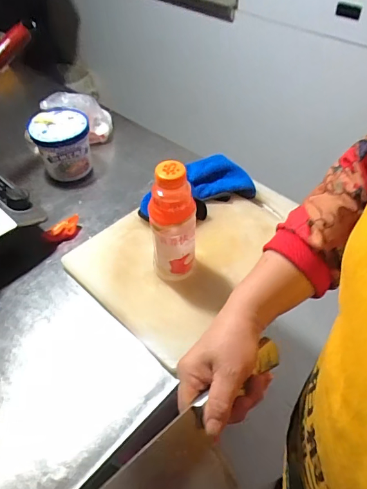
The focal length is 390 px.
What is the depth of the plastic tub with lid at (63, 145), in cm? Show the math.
Endpoints: (60, 107), (60, 182)
Actual size ≈ 15.6 cm
Size in the image = 182 - 107 = 75 px
Distance from the camera = focal length × actual size / size in the image = 390 × 15.6 / 75 = 81.1 cm
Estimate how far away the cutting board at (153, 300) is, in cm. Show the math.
Endpoints: (276, 193), (156, 358)
Actual size ≈ 35.6 cm
Size in the image = √((276 - 156)² + (358 - 193)²) = 204 px
Distance from the camera = focal length × actual size / size in the image = 390 × 35.6 / 204 = 68.1 cm
